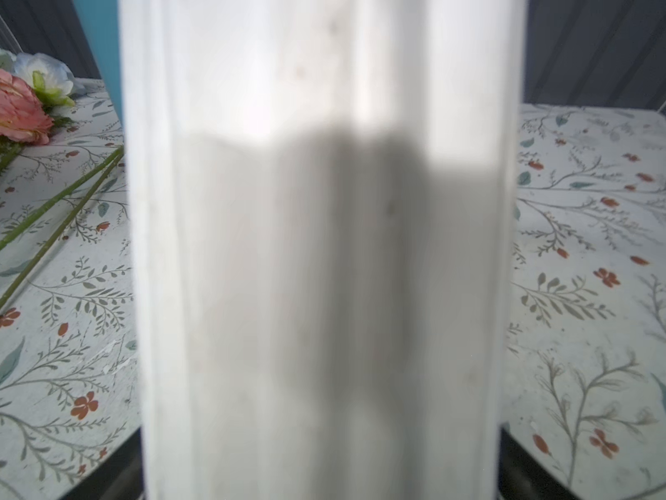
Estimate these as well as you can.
Measured from the camera, the spot at (26, 435) is 15 centimetres away.
The camera is separated from the spot at (528, 455) by 7 centimetres.
Between the spot at (529, 61) and the spot at (133, 336), the one closer to the camera is the spot at (133, 336).
The range from the camera to the spot at (17, 391) is 16 centimetres.
The distance between the lens and the spot at (564, 316) is 20 centimetres.
distance from the spot at (529, 61) to the spot at (528, 455) is roughly 55 centimetres
The 3D distance between the spot at (564, 316) and the spot at (133, 336) comes to 30 centimetres.
